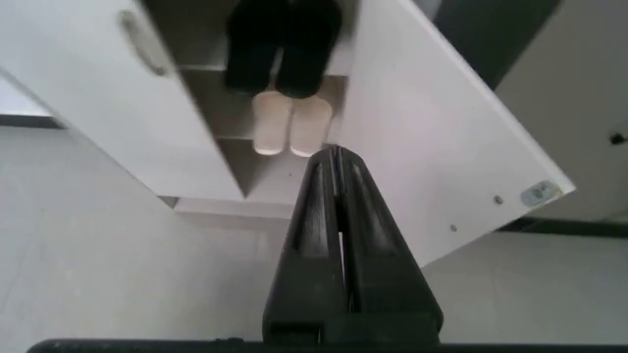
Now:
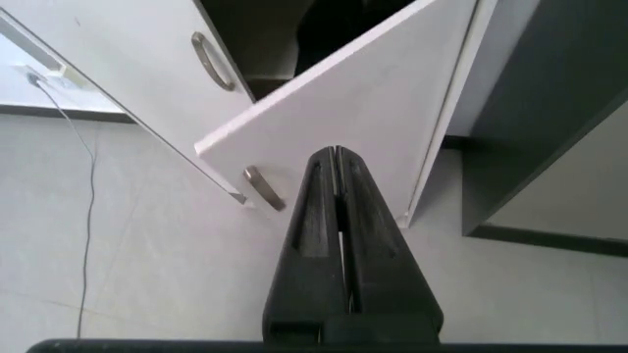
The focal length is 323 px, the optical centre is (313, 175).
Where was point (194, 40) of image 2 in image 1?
[123, 19]
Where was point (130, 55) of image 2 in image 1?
[45, 32]
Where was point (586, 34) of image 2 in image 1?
[470, 38]
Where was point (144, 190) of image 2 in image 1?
[54, 201]
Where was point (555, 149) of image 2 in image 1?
hidden
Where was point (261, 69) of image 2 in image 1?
[187, 59]
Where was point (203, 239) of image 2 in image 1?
[127, 250]
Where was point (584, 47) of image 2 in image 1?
[469, 48]
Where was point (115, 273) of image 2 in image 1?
[14, 298]
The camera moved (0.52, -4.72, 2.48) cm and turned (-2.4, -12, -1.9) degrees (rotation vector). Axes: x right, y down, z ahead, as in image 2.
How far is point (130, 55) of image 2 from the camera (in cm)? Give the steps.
Same point in image 1: (45, 32)
Lens distortion: small
Corrected for the turn = (45, 32) rotated by (2.4, 12, 1.9) degrees = (144, 29)
Shift in y = 29 - 55 = -26 px
Pixels from centre = 29 - 175 = -146 px
Depth = (focal length * move down - pixels from centre * move ahead) / shift = (323 * (-4.72) - (-146) * 2.48) / (-26) = (-1524.56 - (-362.08)) / (-26) = -1162.48 / (-26) = 44.7 cm
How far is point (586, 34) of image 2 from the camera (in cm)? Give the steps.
Same point in image 1: (470, 38)
Lens distortion: small
Corrected for the turn = (470, 38) rotated by (2.4, 12, 1.9) degrees = (575, 8)
Shift in y = 8 - 34 = -26 px
Pixels from centre = 8 - 175 = -167 px
Depth = (focal length * move down - pixels from centre * move ahead) / shift = (323 * (-4.72) - (-167) * 2.48) / (-26) = (-1524.56 - (-414.16)) / (-26) = -1110.4 / (-26) = 42.7 cm
